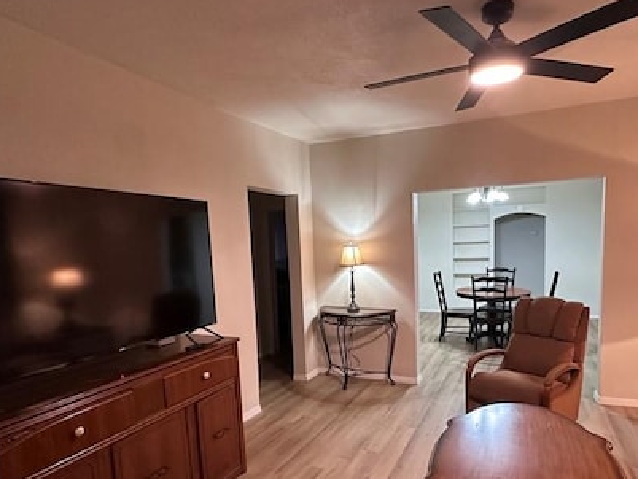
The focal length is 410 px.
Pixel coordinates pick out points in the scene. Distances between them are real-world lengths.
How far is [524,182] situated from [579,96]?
79 cm

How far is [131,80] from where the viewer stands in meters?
2.84

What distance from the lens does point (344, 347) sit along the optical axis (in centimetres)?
445

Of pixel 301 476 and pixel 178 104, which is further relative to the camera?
pixel 178 104

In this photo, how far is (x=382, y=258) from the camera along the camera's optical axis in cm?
439

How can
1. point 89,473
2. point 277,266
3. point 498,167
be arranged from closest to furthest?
point 89,473 < point 498,167 < point 277,266

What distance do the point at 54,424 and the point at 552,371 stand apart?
9.17ft

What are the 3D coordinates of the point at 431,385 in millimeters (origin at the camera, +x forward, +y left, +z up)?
(4111, -1214, -1562)

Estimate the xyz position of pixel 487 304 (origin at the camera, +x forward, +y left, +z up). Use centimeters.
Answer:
(547, -237, -92)

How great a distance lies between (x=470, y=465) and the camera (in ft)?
5.21

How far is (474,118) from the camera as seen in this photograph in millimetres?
3882

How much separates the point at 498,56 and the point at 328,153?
9.28 feet

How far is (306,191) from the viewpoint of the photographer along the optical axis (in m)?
4.67

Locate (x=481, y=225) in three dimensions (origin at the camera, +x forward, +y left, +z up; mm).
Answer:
(7724, -3151, 241)

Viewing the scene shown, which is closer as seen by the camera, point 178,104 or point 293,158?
point 178,104

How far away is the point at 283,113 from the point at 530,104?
2.08m

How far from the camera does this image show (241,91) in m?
3.16

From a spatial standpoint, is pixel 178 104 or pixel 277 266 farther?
pixel 277 266

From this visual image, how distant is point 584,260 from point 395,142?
16.1 feet

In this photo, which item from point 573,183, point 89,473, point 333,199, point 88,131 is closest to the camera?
point 89,473

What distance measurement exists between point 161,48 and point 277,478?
2694 mm

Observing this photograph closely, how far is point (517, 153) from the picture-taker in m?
3.73

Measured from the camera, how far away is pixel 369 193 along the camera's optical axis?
443 cm
